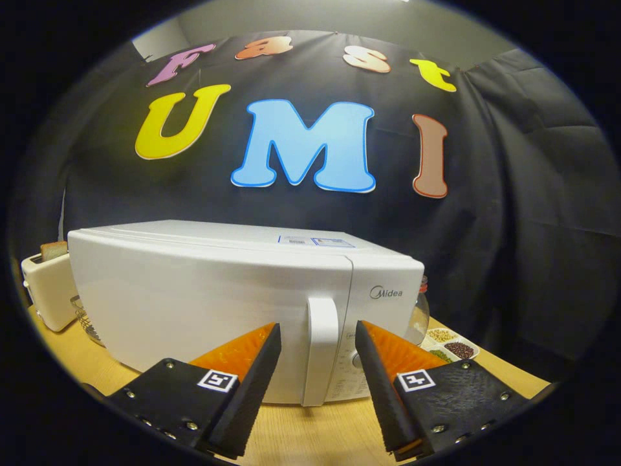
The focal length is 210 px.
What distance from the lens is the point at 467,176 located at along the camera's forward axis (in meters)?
0.521

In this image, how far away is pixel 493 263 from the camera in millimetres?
493

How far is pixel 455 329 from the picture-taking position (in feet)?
1.760

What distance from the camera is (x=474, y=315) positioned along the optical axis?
1.691ft

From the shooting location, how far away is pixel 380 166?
0.488 meters

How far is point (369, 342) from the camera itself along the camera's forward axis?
0.105 m

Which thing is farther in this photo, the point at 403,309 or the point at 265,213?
the point at 265,213

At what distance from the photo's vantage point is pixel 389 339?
0.345ft

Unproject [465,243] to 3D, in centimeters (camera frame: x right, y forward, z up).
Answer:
(48.0, 53.2, -3.0)

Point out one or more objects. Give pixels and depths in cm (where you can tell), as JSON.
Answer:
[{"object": "control panel", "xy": [384, 311], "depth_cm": 15.1}, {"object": "wooden table", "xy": [316, 433]}, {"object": "white microwave", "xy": [205, 303], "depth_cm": 14.1}, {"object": "glass jar", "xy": [420, 317]}, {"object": "white toaster", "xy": [50, 287]}]

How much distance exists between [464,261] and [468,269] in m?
0.037

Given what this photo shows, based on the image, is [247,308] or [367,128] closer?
[247,308]

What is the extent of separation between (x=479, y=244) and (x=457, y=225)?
11.8cm

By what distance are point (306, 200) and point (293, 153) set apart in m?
0.134

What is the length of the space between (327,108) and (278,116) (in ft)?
0.434

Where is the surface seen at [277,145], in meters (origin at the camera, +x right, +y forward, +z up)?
(-0.082, 0.467, 0.242)

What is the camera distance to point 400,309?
0.152 m

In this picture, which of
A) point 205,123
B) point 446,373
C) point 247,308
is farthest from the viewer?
point 205,123
